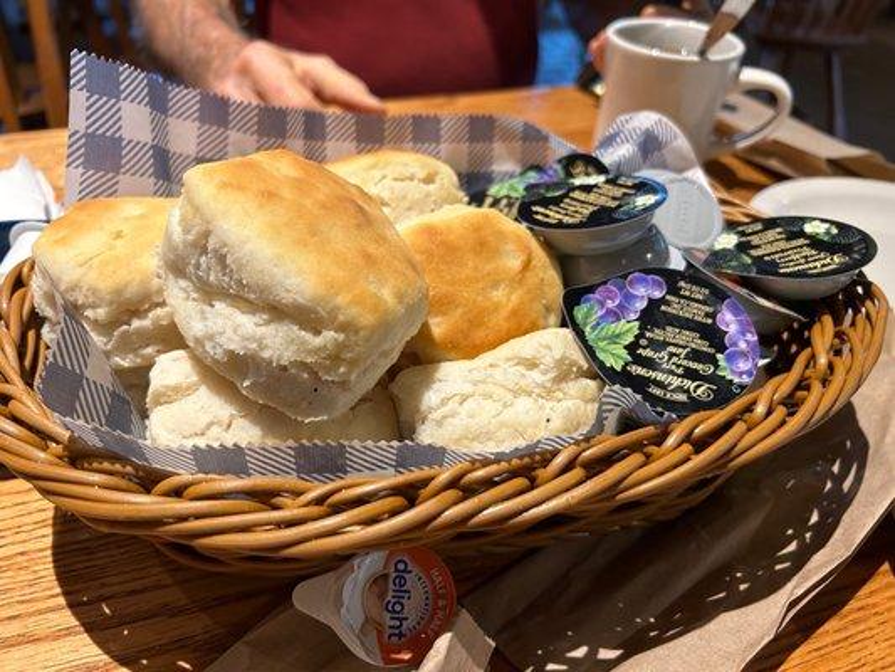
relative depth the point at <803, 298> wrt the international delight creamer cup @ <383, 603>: 3 in
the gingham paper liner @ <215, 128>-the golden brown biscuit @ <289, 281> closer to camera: the golden brown biscuit
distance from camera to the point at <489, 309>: 15 in
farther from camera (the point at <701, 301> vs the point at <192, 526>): the point at <701, 301>
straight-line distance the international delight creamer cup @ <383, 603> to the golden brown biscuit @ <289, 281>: 3 in
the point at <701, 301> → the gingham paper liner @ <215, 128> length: 8 in
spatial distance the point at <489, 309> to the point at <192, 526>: 5 in
